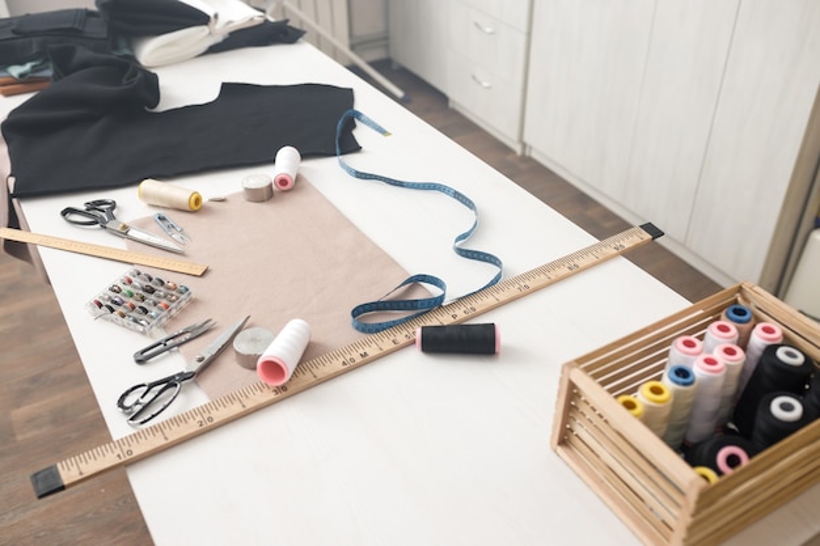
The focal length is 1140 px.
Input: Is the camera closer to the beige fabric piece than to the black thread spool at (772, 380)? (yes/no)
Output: No.
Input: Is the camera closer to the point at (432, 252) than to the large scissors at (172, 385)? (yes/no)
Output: No.
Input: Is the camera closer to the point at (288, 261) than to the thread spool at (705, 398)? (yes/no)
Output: No.
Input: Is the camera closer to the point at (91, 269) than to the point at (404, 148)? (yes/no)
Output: Yes.
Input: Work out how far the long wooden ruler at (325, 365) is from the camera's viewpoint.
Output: Its depth is about 1.52 m.
